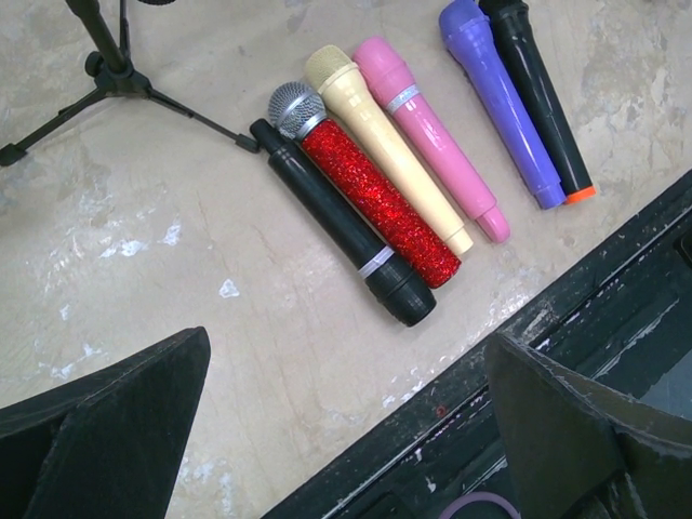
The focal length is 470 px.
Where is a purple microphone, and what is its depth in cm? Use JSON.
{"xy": [463, 21], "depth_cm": 46.3}
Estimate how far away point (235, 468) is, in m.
0.399
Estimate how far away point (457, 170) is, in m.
0.452
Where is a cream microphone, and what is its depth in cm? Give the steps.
Pixel: (333, 75)
Edge pixels: (317, 52), (464, 252)
Span in pixels = sqrt((464 - 317)^2 + (252 - 52)^2) = 248 px
Real span: about 23.1 cm
Distance = focal length * real span / span in pixels = 470 * 23.1 / 248 = 43.8 cm
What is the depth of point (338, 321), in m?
0.436
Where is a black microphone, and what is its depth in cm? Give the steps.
Pixel: (396, 285)
Edge pixels: (251, 127), (425, 316)
Span in pixels = sqrt((425 - 251)^2 + (316 - 127)^2) = 257 px
Real span: about 23.3 cm
Distance = focal length * real span / span in pixels = 470 * 23.3 / 257 = 42.6 cm
